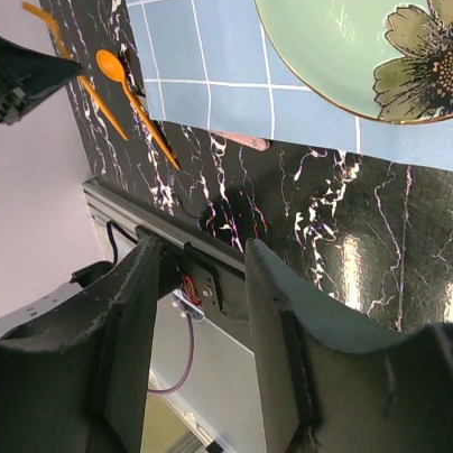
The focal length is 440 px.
Because of the green flowered plate at (409, 18), which side of the frame is the safe lane, left or right?

Left

Looking through the wrist camera, on which side of the gripper would you not find the spoon at (108, 61): left or right?

Right

Would tapping the green flowered plate at (409, 18) from the right move it closer to the middle of the image?

Yes

